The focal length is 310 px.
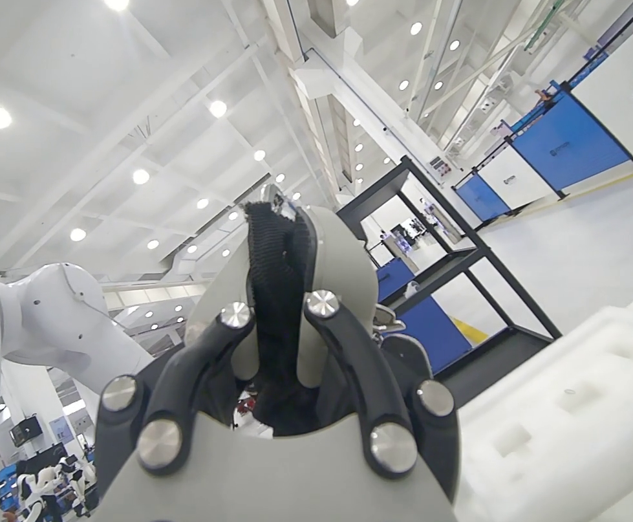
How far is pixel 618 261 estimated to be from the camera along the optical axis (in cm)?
176.8

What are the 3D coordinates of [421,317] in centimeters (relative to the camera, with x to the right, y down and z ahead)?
(73.6, 39.9, 228.2)

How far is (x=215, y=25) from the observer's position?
3.27 metres

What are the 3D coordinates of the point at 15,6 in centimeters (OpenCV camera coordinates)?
(-252.6, -212.9, 201.4)

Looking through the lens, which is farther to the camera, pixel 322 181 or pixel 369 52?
pixel 322 181

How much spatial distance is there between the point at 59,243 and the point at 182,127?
2649 mm

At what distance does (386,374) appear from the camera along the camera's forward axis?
7.4 cm

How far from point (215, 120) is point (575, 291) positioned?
456.2cm

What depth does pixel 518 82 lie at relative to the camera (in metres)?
4.95

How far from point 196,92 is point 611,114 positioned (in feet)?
14.02

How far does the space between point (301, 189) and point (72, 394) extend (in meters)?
5.63

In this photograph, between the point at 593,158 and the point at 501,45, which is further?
the point at 501,45

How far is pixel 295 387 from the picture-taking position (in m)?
0.11

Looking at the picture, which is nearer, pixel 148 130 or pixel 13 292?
pixel 13 292

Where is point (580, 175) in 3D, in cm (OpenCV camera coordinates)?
(227.5, -72.5, 263.4)

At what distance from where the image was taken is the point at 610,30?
143.52 inches

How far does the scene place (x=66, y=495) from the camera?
3433mm

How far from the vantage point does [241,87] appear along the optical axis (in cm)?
420.0

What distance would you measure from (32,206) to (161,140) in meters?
1.88

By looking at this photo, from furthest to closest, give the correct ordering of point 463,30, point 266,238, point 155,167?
point 463,30 → point 155,167 → point 266,238

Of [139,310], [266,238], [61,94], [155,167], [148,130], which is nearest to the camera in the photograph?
[266,238]

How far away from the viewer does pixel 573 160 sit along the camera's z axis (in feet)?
8.52

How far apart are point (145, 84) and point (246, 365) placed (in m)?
4.36
